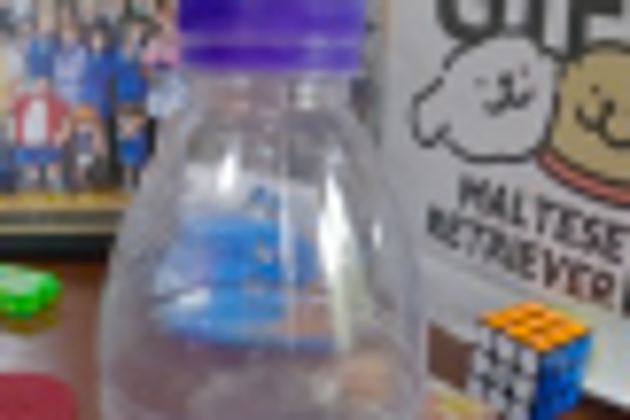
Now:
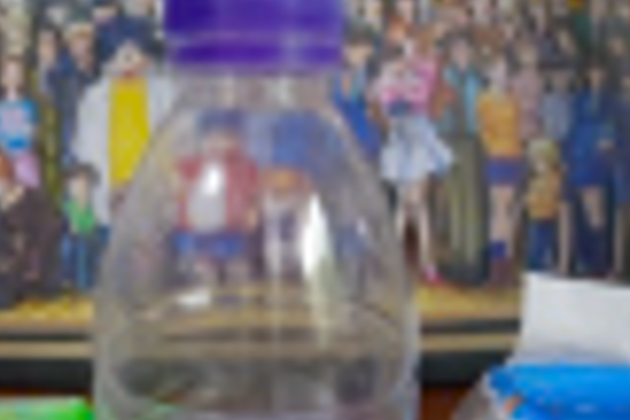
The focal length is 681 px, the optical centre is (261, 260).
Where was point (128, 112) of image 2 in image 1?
out of view
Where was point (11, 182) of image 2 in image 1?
out of view
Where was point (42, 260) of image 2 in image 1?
out of view
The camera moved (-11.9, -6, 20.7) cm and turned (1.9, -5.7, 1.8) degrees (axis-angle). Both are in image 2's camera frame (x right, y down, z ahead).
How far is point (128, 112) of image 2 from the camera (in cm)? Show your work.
In image 1: out of view, so can't triangulate
Depth by eye ≈ 41.7 cm
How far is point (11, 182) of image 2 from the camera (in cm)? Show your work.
In image 1: out of view, so can't triangulate
Depth by eye ≈ 42.9 cm
